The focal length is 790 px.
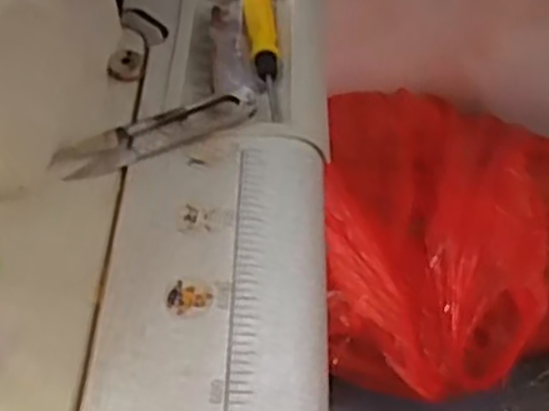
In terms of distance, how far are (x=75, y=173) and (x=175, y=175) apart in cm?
5.6

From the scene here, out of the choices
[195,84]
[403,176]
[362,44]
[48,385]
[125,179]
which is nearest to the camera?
[48,385]

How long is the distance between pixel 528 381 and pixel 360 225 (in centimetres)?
36.5

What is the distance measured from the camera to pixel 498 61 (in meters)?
1.193

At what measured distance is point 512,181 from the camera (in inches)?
39.27

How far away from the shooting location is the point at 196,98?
508 millimetres

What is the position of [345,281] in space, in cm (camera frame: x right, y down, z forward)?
(8.4, 8.9, 92.0)

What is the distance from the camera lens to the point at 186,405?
363 millimetres

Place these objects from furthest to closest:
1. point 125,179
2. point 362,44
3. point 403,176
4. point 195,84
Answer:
point 362,44, point 403,176, point 195,84, point 125,179

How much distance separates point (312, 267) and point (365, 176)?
634 mm

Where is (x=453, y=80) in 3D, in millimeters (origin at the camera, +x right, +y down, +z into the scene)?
(285, -199, 1236)

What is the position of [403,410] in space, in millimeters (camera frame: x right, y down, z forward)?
(180, 287, 1093)

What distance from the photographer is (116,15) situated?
1.703 feet

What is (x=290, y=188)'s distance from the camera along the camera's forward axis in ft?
1.475

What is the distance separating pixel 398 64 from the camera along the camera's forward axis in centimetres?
121.3

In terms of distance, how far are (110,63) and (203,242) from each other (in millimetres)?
149

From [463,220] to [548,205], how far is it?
0.214m

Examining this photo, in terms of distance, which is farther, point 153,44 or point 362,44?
point 362,44

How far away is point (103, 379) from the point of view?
0.370 meters

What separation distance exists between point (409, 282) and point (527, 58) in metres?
0.477

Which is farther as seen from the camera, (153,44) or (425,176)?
(425,176)

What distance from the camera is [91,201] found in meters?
0.441

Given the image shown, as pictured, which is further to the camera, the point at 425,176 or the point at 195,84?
the point at 425,176
